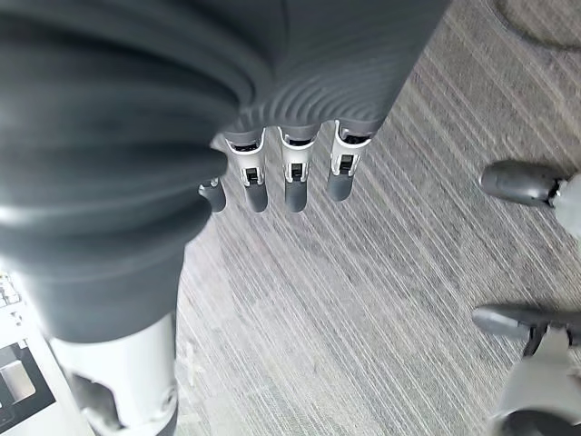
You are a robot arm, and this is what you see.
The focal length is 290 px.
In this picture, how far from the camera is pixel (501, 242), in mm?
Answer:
566
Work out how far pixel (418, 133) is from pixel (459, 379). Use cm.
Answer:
56.1
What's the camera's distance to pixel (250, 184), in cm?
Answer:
17.4
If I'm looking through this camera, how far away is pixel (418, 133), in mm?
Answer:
592
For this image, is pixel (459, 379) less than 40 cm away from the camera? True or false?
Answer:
false
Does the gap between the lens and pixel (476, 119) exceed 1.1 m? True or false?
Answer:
false
